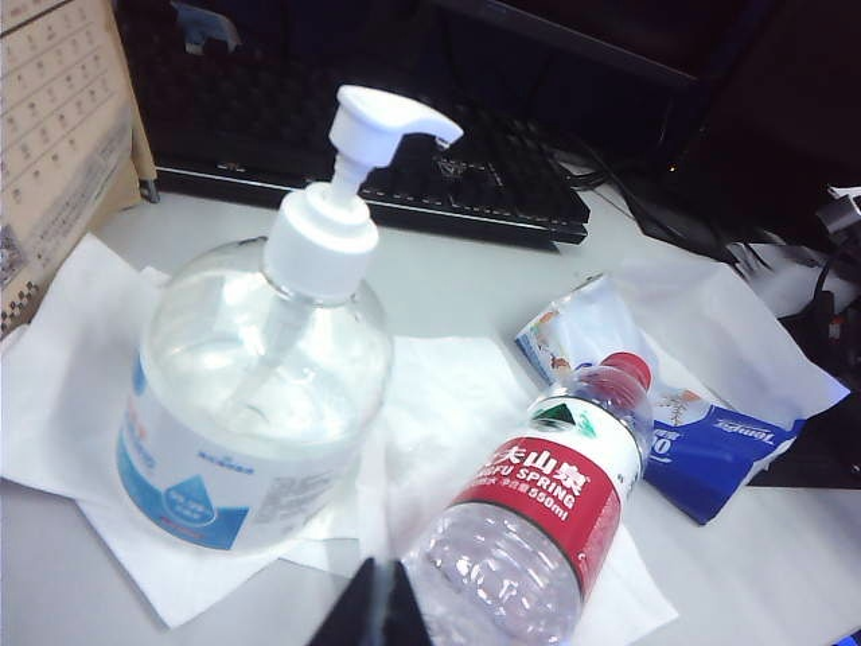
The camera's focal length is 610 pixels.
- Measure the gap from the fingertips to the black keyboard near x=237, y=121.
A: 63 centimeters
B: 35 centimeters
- B
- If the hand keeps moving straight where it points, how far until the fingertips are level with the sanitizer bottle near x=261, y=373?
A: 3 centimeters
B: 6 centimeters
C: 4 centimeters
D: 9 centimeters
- D
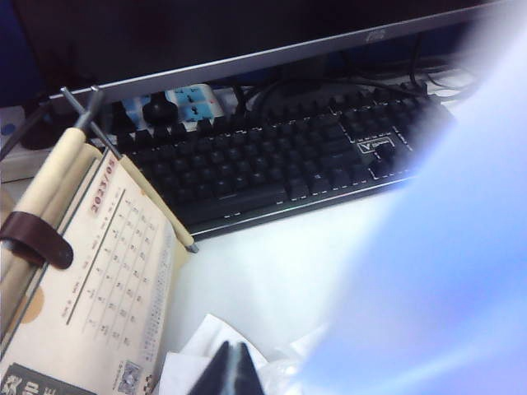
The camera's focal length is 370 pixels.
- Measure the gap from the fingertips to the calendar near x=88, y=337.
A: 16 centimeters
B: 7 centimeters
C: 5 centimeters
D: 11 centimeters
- A
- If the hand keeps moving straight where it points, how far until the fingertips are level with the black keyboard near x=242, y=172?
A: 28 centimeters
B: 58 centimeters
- A
